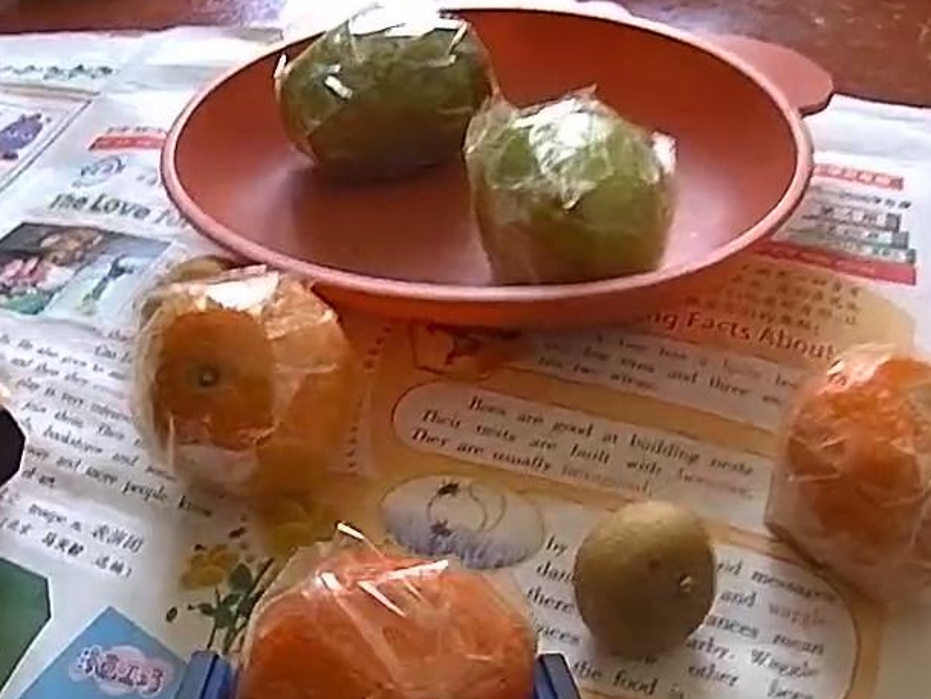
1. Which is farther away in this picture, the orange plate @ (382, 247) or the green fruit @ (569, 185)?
I think the orange plate.
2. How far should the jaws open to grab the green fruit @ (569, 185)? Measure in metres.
Somewhere near 0.040 metres.
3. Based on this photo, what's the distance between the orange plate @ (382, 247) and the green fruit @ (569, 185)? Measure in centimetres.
That's roughly 6.3 centimetres.
